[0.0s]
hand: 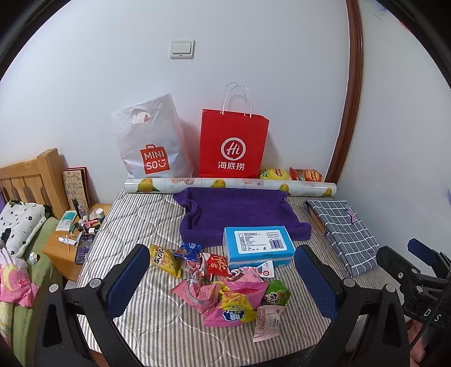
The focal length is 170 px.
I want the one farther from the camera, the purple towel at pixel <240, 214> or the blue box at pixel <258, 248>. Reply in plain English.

Farther: the purple towel

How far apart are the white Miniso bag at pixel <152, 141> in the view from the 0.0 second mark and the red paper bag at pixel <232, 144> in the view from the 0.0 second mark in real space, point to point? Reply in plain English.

I get 265 mm.

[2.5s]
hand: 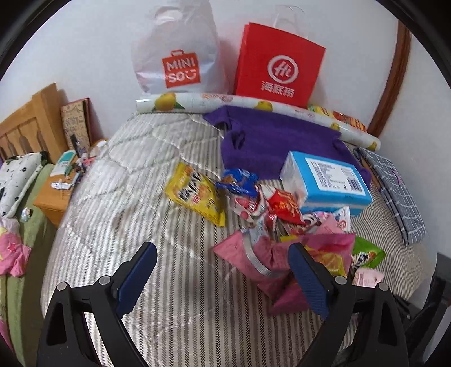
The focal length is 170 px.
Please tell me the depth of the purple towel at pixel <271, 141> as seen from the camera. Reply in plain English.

Looks like 365 mm.

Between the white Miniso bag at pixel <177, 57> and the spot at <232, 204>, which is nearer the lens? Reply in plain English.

The spot at <232, 204>, I think.

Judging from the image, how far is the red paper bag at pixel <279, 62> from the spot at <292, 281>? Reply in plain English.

~487 mm

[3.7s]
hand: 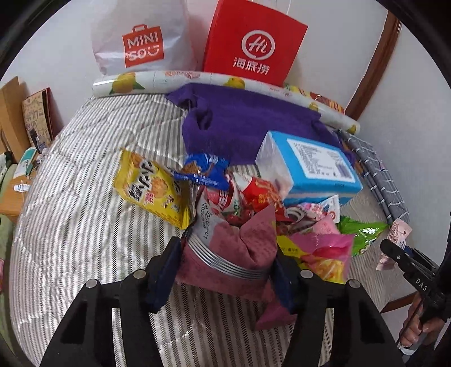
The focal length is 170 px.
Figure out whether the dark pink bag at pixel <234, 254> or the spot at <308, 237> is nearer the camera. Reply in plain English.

the dark pink bag at pixel <234, 254>

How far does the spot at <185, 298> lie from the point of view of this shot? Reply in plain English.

Maybe 129 mm.

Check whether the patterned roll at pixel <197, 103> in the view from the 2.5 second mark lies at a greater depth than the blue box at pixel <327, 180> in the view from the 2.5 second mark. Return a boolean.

true

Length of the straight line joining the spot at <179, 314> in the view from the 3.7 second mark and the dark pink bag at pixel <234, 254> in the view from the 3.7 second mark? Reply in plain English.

Close to 89 mm.

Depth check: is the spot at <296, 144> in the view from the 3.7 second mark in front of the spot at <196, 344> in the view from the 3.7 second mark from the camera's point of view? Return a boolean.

false

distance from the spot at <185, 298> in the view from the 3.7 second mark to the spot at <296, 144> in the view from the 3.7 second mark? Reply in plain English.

My estimate is 213 mm.

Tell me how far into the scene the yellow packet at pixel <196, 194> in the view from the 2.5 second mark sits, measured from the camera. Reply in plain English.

It's about 204 mm away.

